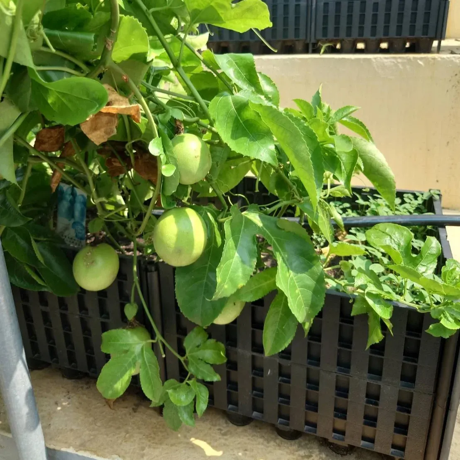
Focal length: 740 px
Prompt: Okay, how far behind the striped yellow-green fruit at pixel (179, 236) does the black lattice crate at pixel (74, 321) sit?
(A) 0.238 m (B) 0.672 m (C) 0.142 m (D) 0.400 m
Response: A

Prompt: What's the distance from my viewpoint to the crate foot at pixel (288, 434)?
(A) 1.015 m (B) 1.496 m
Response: A

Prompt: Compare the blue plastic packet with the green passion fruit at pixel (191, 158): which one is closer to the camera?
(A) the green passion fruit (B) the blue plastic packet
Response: A

